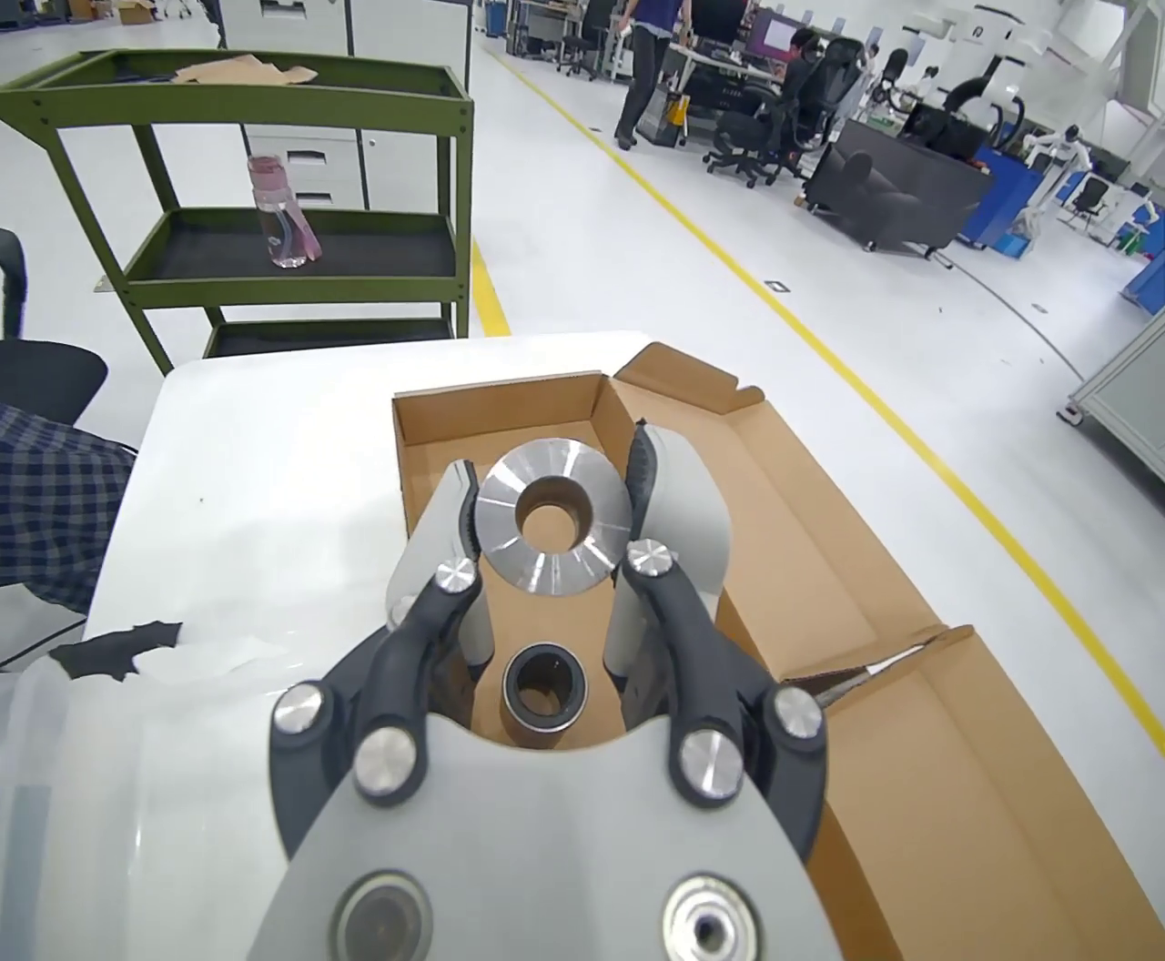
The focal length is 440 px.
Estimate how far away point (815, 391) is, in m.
1.579
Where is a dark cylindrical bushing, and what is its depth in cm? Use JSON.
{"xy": [543, 689], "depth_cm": 30.0}
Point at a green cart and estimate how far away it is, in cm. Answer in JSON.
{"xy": [298, 293], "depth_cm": 83.7}
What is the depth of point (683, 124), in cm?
334.0
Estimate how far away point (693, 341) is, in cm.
167.3
